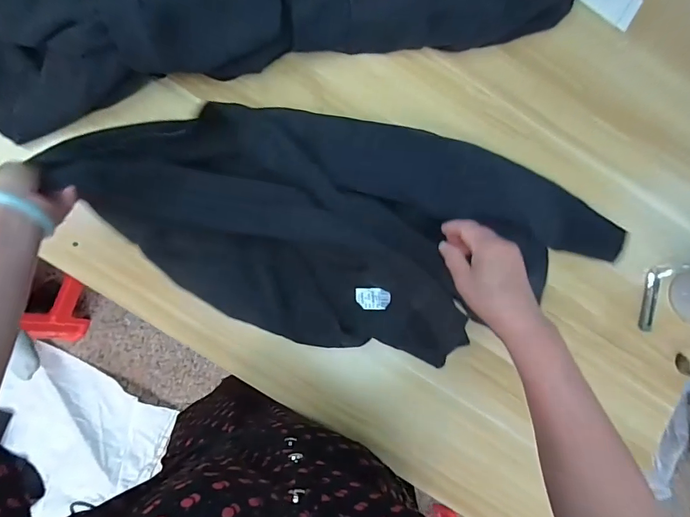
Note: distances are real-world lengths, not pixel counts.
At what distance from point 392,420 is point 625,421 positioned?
364mm

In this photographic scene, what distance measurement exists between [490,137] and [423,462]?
0.508 metres

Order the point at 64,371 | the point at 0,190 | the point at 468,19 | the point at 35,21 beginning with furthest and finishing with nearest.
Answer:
1. the point at 64,371
2. the point at 468,19
3. the point at 35,21
4. the point at 0,190

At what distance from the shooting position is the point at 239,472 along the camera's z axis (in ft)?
0.925

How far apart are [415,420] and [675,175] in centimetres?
57.9

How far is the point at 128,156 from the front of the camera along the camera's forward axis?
0.487m

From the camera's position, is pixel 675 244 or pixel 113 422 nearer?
pixel 675 244

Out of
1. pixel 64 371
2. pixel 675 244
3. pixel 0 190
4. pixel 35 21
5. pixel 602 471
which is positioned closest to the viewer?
pixel 602 471

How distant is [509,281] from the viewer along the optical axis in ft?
1.160

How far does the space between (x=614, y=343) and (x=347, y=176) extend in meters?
0.506

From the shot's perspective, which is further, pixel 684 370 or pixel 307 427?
pixel 684 370

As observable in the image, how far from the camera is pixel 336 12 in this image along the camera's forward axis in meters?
0.557

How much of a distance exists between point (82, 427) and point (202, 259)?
0.972 metres

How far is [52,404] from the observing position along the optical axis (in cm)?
115.2

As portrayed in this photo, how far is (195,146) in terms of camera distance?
514 millimetres

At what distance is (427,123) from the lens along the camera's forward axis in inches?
23.90

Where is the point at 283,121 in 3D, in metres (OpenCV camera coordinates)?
(-0.082, -0.182, 0.530)

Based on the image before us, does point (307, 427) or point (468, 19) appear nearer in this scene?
point (307, 427)

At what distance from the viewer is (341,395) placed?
613 mm

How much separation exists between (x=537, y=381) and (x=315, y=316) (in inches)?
11.75

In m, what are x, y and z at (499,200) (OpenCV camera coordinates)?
(0.244, -0.092, 0.626)

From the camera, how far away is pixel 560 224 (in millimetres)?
619

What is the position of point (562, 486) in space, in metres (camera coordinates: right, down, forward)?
(0.171, 0.179, 0.312)
